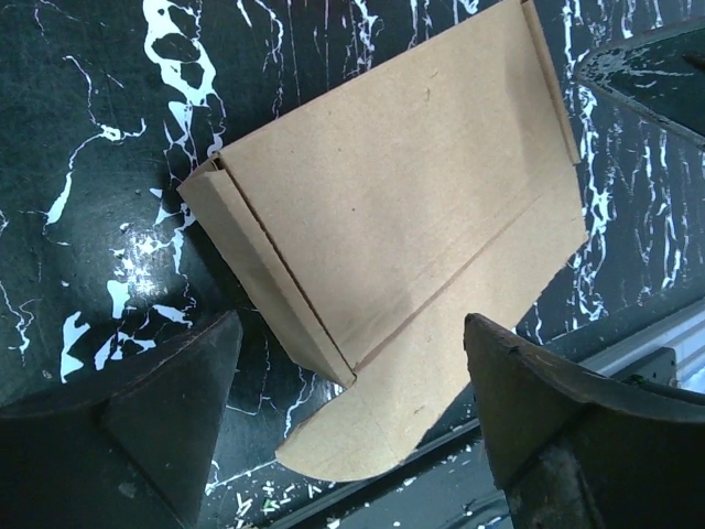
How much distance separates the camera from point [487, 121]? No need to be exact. 19 centimetres.
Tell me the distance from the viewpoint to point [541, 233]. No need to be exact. 22 centimetres.
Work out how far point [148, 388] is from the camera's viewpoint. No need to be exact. 8 centimetres.
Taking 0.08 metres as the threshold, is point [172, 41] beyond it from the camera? Yep.
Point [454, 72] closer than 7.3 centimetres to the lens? Nope.
